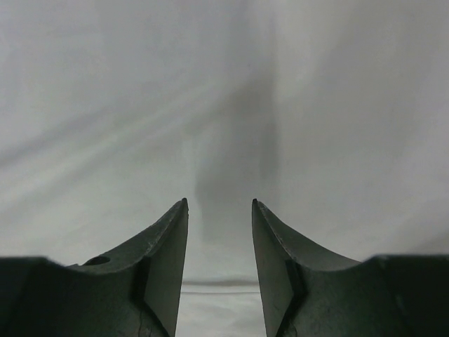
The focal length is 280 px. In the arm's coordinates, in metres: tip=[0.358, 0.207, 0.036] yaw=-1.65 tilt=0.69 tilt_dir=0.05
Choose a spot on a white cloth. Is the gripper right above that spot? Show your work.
White cloth: at (304, 107)
Going straight down, the gripper lands at: (223, 195)
Offset right in the picture ≈ 0.047 m
Offset up in the picture ≈ 0.054 m
Picture right, in the arm's axes = (cos(yaw), sin(yaw)) = (cos(-1.65), sin(-1.65)) = (-0.079, -0.997)
Picture up, in the arm's axes = (-sin(yaw), cos(yaw)) = (0.997, -0.079)
Move = offset right * picture right + offset up * picture up = 0.047 * (-0.079, -0.997) + 0.054 * (0.997, -0.079) = (0.050, -0.051) m
Target = tip + move = (0.358, 0.207) + (0.050, -0.051) = (0.408, 0.156) m
Distance to move = sqrt(0.050^2 + (-0.051)^2) = 0.071 m
Lined up (within 0.02 m)? 0.071 >= 0.02, so no
